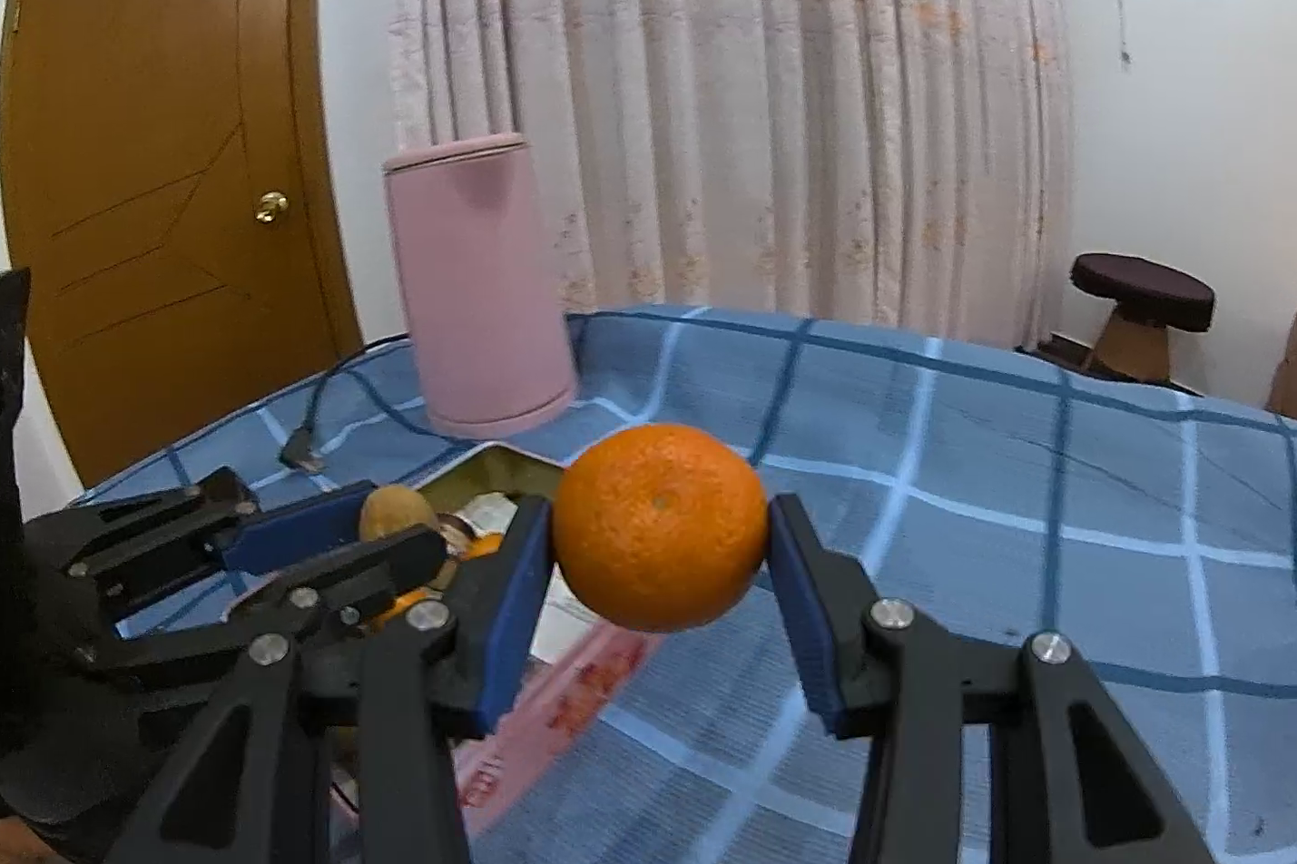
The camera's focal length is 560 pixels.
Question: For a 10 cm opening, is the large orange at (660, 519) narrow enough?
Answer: Yes.

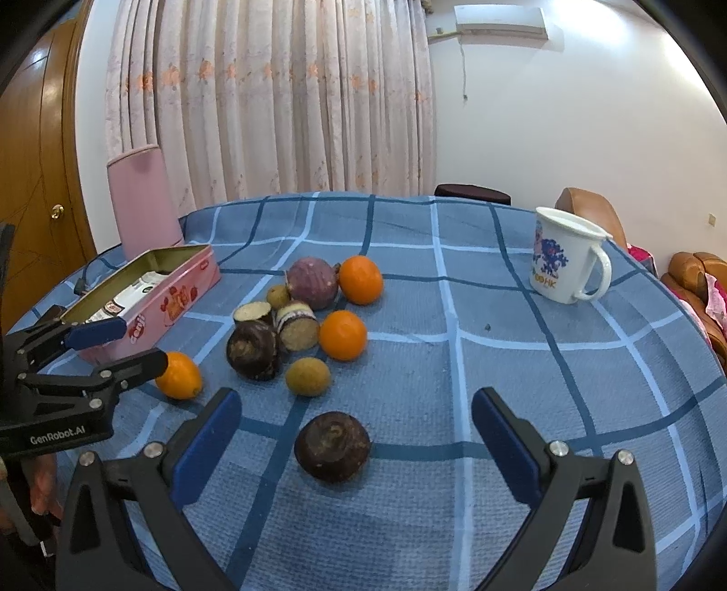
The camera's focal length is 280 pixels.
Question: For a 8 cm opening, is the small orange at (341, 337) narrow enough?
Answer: Yes.

